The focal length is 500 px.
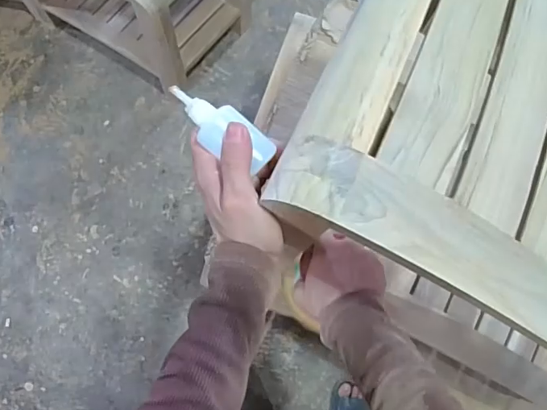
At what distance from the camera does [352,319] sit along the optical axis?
0.418 metres

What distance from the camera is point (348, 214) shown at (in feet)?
0.901

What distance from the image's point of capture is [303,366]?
111.8 centimetres

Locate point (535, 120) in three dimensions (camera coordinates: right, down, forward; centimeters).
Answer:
(17.5, -6.5, 30.0)

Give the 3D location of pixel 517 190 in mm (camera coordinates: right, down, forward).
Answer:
(153, -16, 286)

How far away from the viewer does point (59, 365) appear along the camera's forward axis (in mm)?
1105

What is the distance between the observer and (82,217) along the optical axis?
1.170 meters

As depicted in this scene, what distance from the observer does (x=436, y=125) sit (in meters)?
0.291

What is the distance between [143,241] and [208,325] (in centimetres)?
91.8

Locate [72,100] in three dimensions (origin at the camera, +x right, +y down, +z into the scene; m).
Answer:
(-0.523, -0.300, 1.241)

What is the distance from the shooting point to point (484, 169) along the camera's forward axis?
0.288 m

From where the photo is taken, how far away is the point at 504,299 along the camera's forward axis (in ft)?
0.891

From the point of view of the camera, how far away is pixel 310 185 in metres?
0.279
